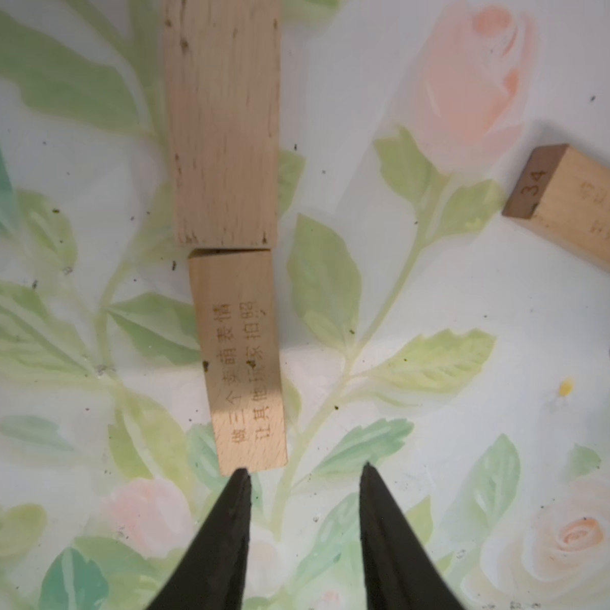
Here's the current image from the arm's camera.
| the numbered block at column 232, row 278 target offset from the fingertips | 2.3cm to the left, 4.6cm up, 3.2cm forward. |
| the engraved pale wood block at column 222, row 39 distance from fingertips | 11.3cm. |
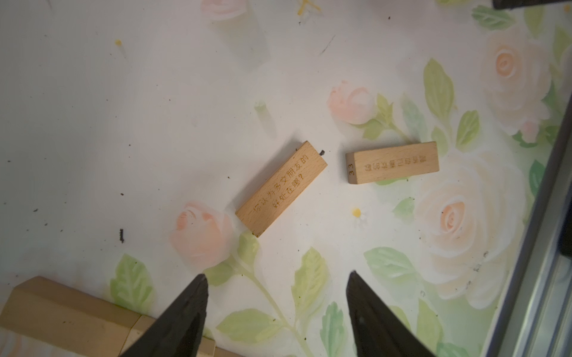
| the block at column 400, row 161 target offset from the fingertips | 9.9cm to the right, 2.1cm up, 8.8cm forward. |
